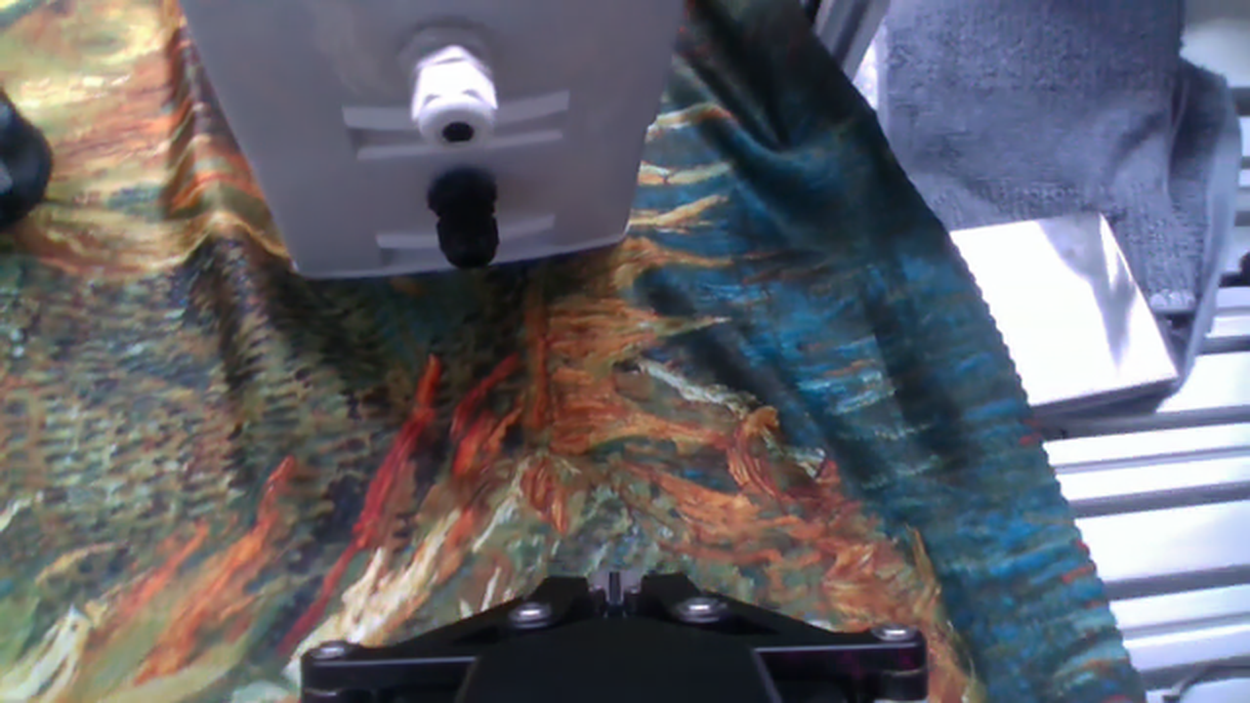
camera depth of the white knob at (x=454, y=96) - 0.286 m.
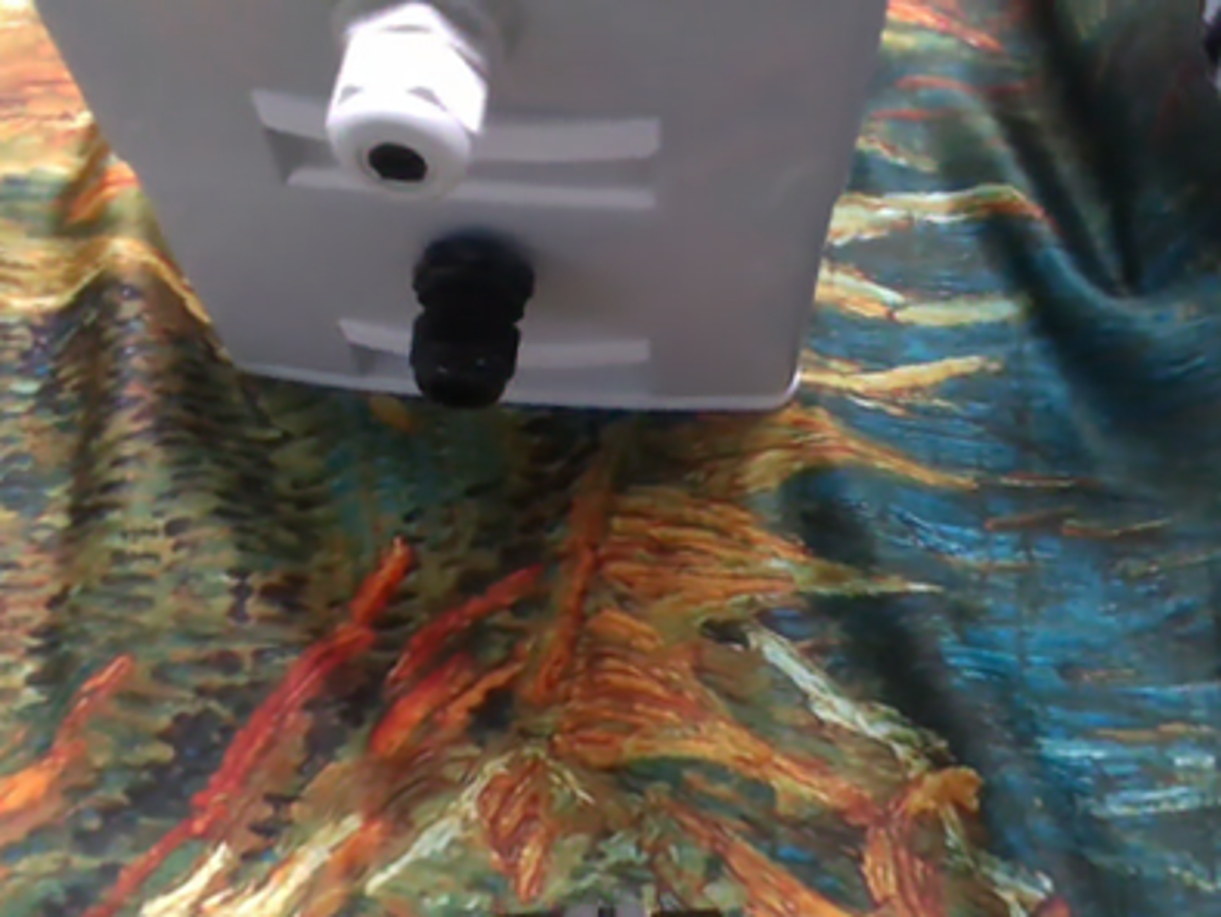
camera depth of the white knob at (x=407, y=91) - 0.243 m.
